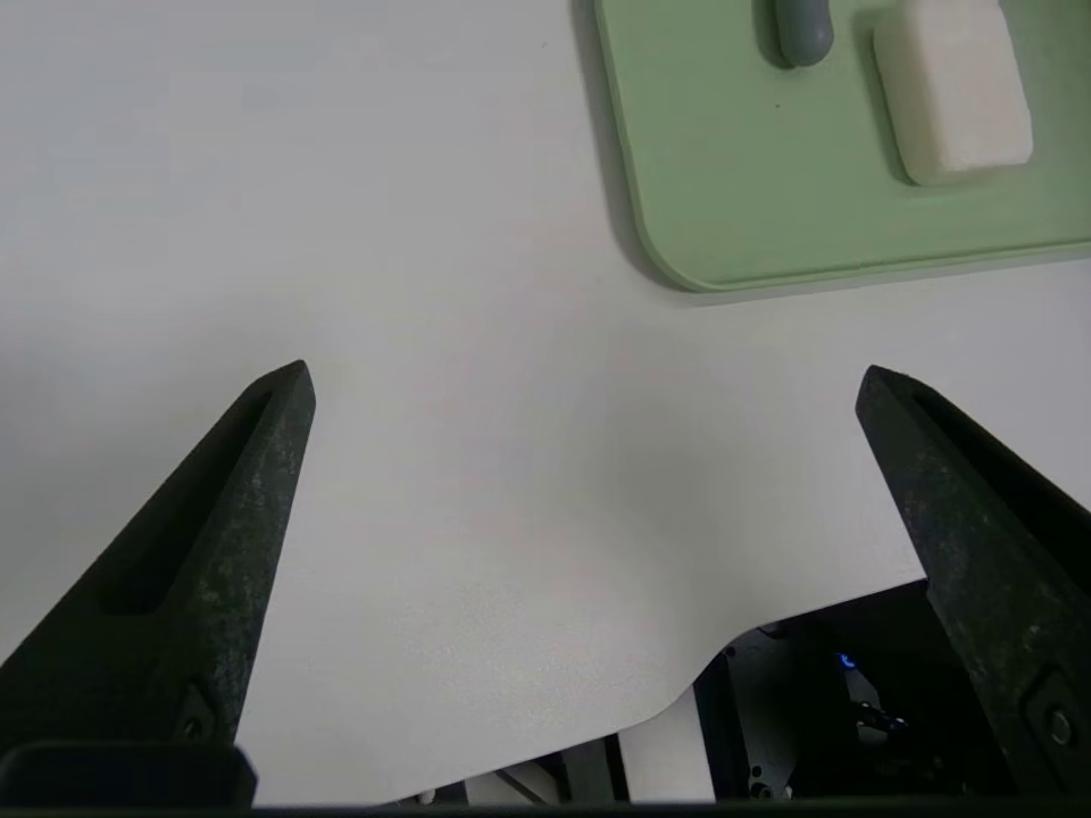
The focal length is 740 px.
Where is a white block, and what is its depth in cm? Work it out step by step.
Location: (944, 43)
Opposite edges: (887, 100), (1017, 69)
Size in the image = √((1017 - 887)² + (100 - 69)²) = 134 px
Real size ≈ 6.3 cm
Depth = focal length · real size / size in the image = 740 · 6.3 / 134 = 34.8 cm
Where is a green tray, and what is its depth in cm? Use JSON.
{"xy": [777, 200], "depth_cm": 33.1}
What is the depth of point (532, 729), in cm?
27.8
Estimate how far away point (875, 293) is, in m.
0.344
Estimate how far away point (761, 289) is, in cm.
32.7
